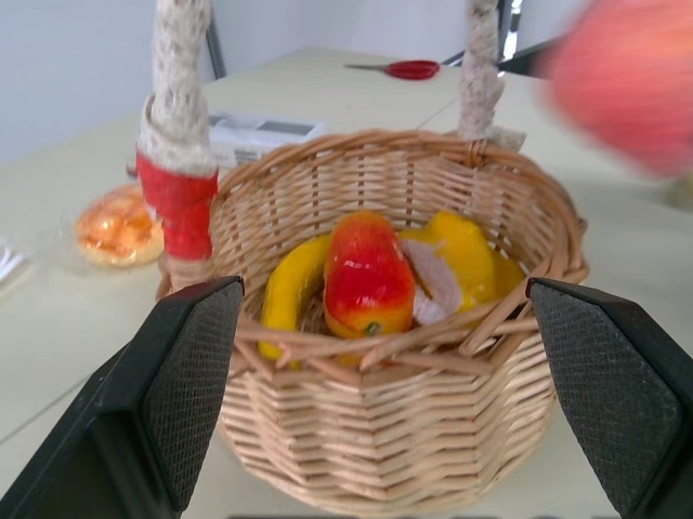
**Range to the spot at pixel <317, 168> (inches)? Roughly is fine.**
Estimated at 11 inches.

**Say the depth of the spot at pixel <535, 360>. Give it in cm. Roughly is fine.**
Its depth is about 16 centimetres.

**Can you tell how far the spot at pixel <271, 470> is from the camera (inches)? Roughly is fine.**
Roughly 7 inches.

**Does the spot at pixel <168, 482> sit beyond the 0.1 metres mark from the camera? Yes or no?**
no

